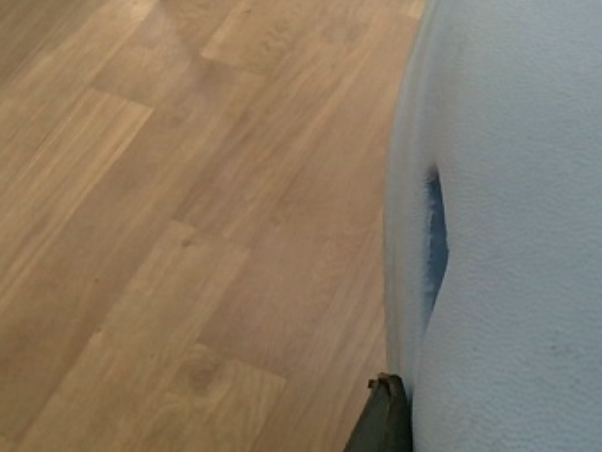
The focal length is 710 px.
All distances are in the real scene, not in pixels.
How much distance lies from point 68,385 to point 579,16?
0.702 metres

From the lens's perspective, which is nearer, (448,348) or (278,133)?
(448,348)

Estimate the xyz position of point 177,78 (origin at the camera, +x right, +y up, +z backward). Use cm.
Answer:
(-16.0, 19.2, -94.5)

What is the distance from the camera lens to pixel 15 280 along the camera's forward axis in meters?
0.785

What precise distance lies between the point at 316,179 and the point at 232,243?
122mm

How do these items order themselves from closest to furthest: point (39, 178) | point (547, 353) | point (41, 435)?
point (547, 353) → point (41, 435) → point (39, 178)

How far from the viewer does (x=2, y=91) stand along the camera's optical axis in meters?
0.941

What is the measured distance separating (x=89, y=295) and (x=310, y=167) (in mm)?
282

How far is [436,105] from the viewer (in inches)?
3.77

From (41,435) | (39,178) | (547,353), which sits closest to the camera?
(547,353)

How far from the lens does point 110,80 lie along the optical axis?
3.164 ft

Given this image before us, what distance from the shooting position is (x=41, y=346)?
0.737m

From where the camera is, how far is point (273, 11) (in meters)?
0.992

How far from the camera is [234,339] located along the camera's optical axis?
721 mm

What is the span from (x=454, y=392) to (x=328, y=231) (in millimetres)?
704

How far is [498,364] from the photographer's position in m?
0.067

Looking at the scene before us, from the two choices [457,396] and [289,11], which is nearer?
[457,396]

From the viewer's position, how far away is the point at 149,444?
670mm

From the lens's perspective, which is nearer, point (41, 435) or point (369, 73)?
point (41, 435)

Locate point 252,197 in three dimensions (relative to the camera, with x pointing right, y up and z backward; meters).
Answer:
(-0.054, 0.032, -0.816)

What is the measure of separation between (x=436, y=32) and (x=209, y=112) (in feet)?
2.675

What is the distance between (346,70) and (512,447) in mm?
875

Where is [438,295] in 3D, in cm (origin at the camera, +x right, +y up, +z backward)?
(1.6, -0.8, -8.0)
